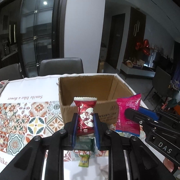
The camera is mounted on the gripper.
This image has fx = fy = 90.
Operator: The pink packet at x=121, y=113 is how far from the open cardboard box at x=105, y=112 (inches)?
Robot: 3.8
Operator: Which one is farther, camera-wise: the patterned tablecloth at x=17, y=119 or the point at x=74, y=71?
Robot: point at x=74, y=71
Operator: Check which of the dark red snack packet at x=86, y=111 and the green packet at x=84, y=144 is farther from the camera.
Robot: green packet
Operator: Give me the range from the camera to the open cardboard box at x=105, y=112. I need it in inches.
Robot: 9.5
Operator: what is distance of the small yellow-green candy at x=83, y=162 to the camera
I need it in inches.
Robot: 7.5
